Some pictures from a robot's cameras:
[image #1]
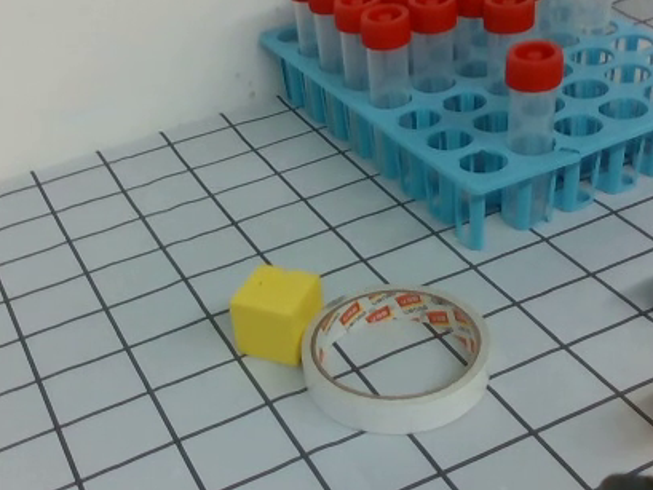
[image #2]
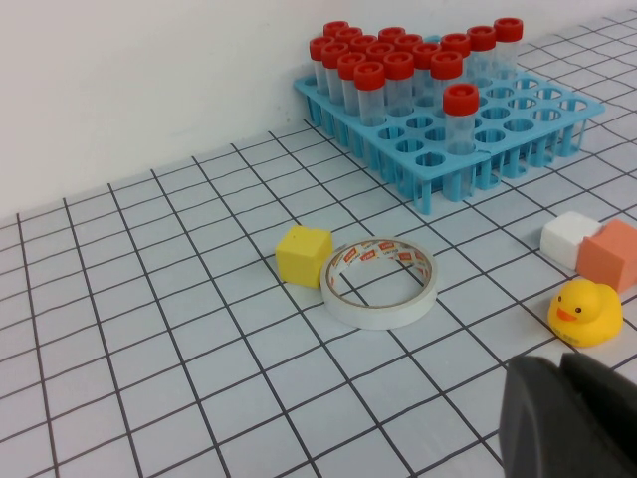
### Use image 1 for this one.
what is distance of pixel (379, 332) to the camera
Approximately 50.9 centimetres.

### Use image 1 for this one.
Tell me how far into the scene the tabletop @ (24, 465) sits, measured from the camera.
Approximately 44.4 centimetres.

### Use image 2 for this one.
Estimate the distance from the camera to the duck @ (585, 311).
Approximately 39.8 centimetres.

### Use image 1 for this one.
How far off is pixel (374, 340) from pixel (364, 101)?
Approximately 19.0 centimetres.

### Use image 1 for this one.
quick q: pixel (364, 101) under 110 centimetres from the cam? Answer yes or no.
Yes.

